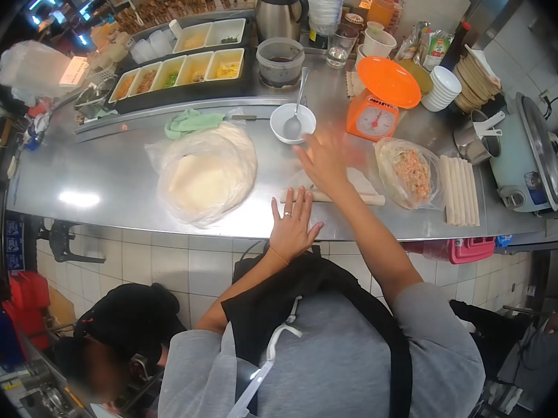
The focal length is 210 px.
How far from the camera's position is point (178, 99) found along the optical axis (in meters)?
0.51

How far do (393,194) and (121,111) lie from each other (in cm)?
87.5

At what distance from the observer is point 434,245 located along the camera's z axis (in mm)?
873

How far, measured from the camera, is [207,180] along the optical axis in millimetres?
487

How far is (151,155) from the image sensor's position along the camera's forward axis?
0.47m

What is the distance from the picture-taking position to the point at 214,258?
1321mm

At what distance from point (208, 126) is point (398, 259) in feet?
1.71

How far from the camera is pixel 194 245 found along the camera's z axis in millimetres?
1324

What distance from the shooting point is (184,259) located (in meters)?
1.33

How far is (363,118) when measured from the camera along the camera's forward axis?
0.46 meters

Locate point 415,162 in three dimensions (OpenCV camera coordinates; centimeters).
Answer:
(34.4, -11.7, 45.0)

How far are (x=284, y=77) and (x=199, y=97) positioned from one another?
0.24 meters

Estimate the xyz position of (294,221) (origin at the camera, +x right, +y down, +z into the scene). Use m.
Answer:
(0.032, 0.026, 0.452)

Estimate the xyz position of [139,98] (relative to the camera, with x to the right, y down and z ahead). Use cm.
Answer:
(-42.9, -34.4, 49.2)

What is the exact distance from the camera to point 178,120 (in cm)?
49.0
